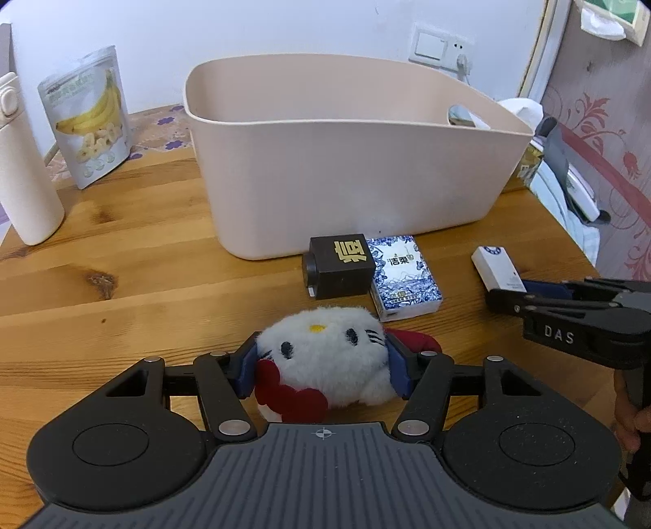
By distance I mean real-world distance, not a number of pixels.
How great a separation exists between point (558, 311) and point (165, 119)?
0.542 meters

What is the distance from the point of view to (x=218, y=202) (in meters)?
0.180

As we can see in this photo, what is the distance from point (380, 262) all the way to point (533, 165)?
0.973ft

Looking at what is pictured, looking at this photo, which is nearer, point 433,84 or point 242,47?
point 433,84

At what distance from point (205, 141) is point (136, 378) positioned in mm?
120

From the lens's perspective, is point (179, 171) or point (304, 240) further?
point (179, 171)

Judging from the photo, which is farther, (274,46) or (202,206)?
(274,46)

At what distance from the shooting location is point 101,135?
265 millimetres

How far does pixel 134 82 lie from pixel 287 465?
1.945ft

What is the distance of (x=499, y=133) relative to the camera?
18.0cm

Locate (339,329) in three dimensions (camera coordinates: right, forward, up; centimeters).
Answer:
(0.7, 12.9, -2.7)

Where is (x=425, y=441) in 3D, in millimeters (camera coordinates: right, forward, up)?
(23, 56, -39)

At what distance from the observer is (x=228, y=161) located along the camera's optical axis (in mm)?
149

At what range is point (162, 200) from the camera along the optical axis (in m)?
0.269

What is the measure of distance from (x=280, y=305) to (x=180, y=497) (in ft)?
0.562

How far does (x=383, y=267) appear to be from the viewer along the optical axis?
0.697ft

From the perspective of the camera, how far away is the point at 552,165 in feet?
1.436

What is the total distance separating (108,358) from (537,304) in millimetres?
285

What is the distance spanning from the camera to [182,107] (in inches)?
17.18

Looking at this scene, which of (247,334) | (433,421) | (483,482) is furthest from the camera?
(247,334)

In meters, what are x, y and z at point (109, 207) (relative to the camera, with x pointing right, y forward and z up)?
(-0.225, 0.259, 0.062)

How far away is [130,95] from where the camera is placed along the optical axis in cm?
40.1

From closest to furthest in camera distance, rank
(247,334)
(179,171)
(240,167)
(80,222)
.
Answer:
(240,167)
(247,334)
(80,222)
(179,171)
